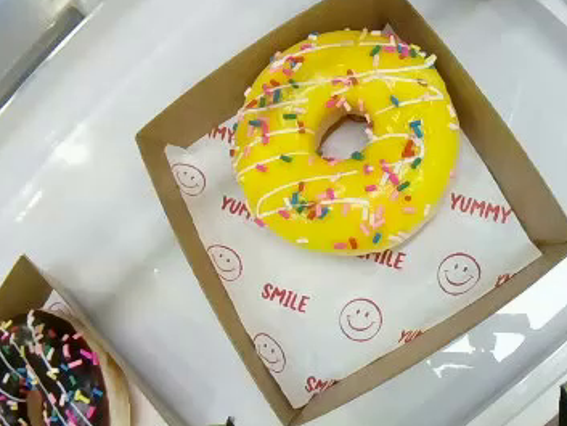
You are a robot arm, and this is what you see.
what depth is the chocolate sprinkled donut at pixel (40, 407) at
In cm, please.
Estimated at 25.0 centimetres.
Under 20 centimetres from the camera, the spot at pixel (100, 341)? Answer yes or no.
No
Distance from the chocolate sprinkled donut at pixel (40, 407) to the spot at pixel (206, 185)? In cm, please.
Close to 13.2 centimetres.
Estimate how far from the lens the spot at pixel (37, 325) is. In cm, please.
It's 25.1 centimetres away.
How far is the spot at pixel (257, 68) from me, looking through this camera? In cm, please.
25.1 centimetres, roughly.
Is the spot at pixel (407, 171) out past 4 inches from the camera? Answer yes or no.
Yes
